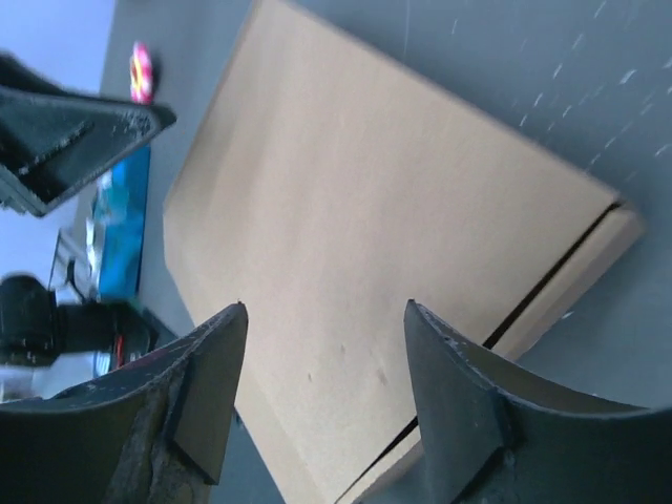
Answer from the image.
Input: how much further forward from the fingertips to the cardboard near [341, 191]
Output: 7.7 centimetres forward.
